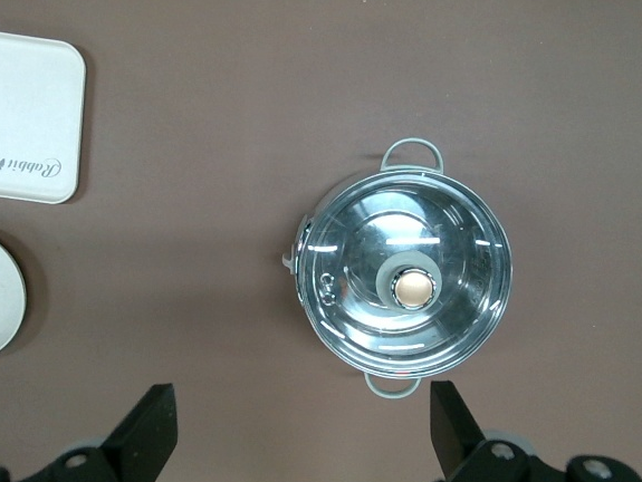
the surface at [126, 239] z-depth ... 618 mm
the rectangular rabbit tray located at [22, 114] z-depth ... 593 mm
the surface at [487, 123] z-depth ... 582 mm
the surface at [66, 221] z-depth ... 616 mm
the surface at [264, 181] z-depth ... 601 mm
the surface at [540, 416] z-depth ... 635 mm
